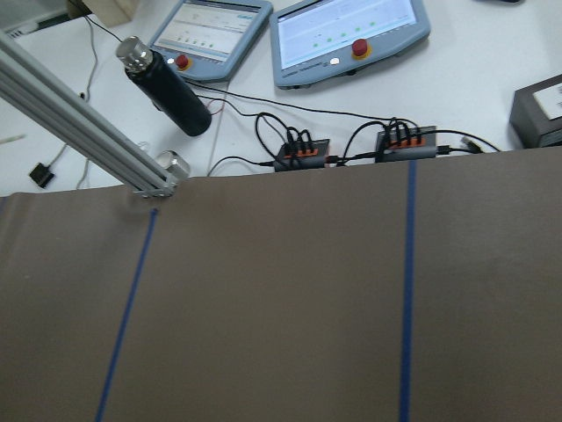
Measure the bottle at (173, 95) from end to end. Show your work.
True size ≈ 22.8 cm
Edge pixels: (121, 42), (206, 129)
Size in pixels = √((206 - 121)² + (129 - 42)²) = 122 px
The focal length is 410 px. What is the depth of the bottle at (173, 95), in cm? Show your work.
Distance = focal length × true size / size in pixels = 410 × 22.8 / 122 = 76.6 cm
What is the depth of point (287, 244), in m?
0.547
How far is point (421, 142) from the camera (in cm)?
63.2
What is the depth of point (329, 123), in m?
0.743
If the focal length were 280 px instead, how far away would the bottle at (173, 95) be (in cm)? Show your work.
Distance = focal length × true size / size in pixels = 280 × 22.8 / 122 = 52.3 cm
